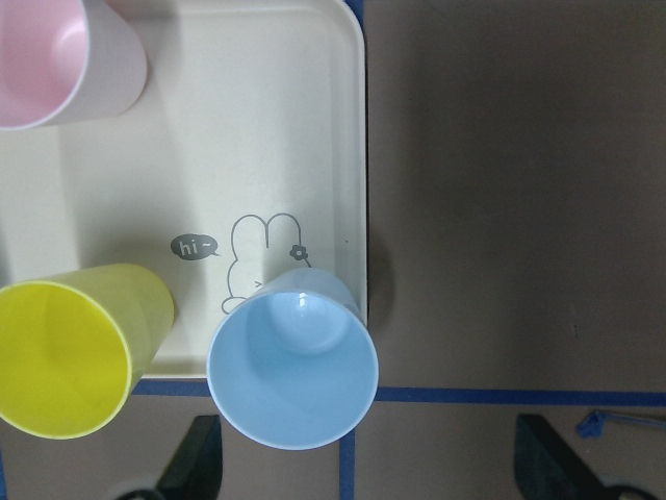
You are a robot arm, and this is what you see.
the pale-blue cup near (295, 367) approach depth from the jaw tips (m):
0.120
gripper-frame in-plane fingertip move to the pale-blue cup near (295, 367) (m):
left by 0.037 and down by 0.024
